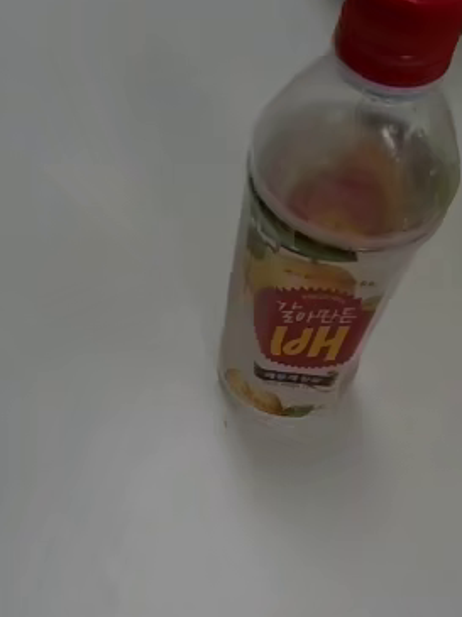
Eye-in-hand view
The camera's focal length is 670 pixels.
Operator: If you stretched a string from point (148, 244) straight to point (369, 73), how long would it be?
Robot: 22.3 cm.
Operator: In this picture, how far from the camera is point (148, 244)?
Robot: 38.1 cm.
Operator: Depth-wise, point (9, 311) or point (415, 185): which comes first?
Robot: Point (415, 185).
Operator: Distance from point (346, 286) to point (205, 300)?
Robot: 14.8 cm.
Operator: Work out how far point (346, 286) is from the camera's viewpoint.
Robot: 22.5 cm.
